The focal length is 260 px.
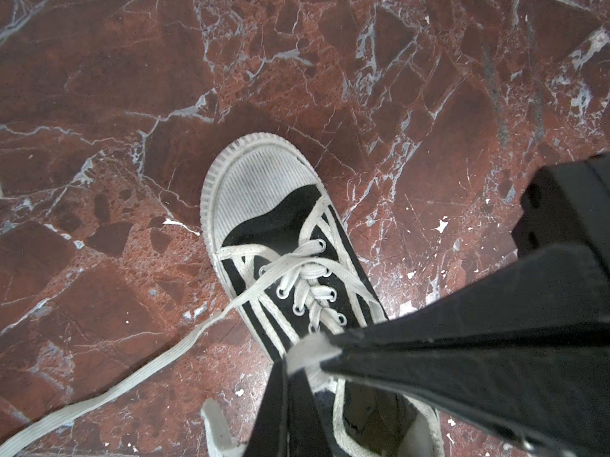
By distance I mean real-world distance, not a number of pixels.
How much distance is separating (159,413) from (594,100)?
479 mm

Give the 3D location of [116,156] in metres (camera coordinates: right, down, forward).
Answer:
(-0.135, -0.048, 0.180)

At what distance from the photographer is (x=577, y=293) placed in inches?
2.66

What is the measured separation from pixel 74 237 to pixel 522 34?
1.342ft

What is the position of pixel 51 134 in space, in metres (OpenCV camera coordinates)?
(-0.174, -0.061, 0.169)

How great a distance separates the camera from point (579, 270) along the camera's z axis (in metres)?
0.07

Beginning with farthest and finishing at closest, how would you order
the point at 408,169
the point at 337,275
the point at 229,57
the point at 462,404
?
1. the point at 408,169
2. the point at 229,57
3. the point at 337,275
4. the point at 462,404

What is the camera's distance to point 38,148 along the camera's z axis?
0.552 ft

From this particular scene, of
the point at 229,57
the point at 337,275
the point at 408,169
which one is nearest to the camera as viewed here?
the point at 337,275

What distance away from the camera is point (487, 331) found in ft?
0.24

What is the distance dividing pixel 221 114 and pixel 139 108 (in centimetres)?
5.8

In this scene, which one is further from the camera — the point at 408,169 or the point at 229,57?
the point at 408,169

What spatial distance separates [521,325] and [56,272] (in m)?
0.25

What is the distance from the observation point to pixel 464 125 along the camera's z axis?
0.805 feet

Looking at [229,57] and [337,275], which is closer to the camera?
[337,275]

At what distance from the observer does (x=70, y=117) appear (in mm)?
172

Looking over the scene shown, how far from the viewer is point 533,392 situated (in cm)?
6.4

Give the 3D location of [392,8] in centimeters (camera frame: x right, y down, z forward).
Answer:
(7.2, -17.2, 22.2)

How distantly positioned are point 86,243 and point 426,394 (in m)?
0.22

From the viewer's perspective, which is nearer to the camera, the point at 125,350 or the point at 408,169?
the point at 125,350

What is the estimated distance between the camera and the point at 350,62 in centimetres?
21.7

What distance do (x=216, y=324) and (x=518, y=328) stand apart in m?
0.19

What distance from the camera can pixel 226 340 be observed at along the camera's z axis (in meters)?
0.21
